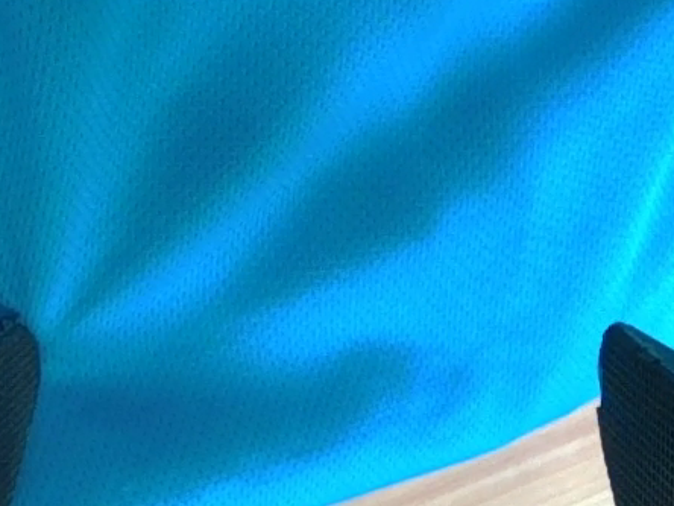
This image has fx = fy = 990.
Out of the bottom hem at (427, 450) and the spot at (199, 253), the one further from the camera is the bottom hem at (427, 450).
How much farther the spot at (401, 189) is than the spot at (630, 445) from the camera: 4 cm.
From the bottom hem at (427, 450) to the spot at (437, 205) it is 6 cm.
